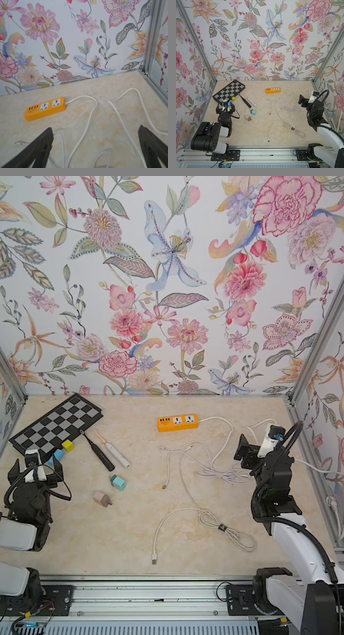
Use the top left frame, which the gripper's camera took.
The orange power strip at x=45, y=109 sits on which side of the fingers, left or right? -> It's left for the orange power strip at x=45, y=109.
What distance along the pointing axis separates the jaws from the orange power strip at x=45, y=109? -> About 22.5 centimeters, forward only.
